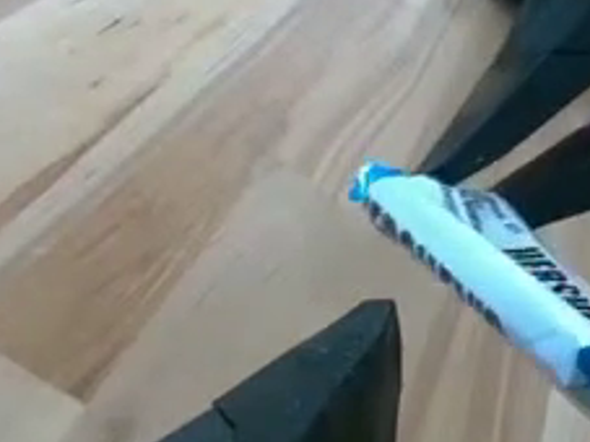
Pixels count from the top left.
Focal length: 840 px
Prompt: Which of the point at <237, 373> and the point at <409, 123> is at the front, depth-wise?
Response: point at <237, 373>

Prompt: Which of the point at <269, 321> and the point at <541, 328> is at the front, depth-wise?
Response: point at <541, 328>

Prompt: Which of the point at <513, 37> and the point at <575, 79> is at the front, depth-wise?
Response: point at <575, 79>

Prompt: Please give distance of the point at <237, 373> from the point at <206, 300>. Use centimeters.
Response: 2.4

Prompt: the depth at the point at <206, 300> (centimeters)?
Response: 25.9

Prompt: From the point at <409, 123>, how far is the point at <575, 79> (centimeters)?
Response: 20.6

